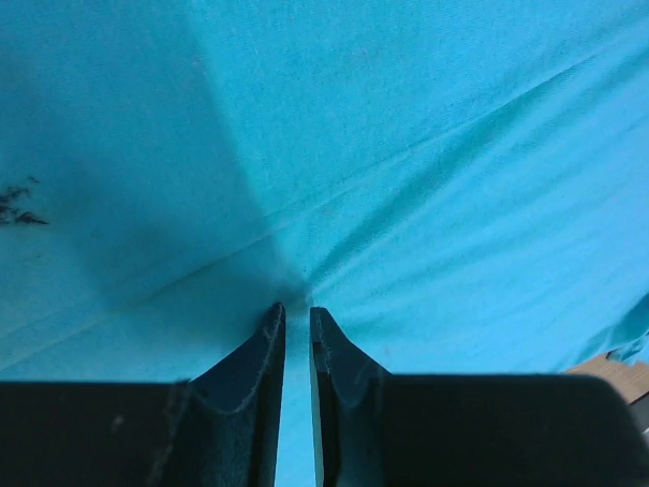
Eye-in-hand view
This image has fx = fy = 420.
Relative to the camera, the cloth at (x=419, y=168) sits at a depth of 15.0 centimeters.
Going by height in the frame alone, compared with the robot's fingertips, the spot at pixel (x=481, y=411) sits lower.
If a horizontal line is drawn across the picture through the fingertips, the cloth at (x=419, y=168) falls above it.
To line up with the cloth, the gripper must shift right.
